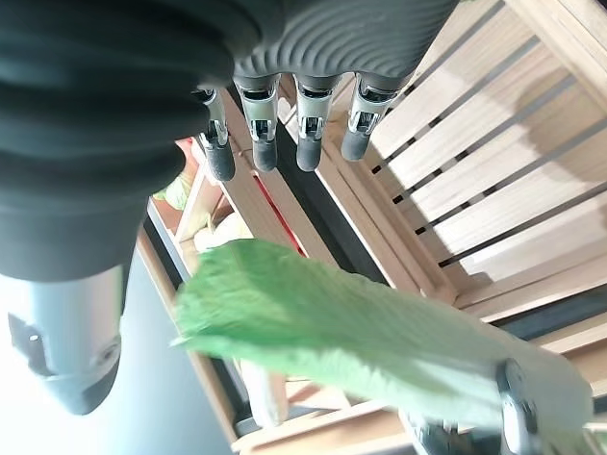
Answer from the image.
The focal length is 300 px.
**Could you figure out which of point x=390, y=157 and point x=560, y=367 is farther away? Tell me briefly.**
Point x=390, y=157, it's more distant.

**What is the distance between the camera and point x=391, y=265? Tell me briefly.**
The camera is 563 mm from point x=391, y=265.

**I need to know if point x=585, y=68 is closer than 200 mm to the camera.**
No.

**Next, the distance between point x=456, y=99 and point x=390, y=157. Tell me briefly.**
About 147 mm apart.

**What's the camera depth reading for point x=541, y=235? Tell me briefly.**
The depth is 528 mm.

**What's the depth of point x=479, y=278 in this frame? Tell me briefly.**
Approximately 595 mm.

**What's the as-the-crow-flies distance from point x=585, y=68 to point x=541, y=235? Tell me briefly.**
That's roughly 246 mm.

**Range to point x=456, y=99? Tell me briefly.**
Estimated at 559 mm.

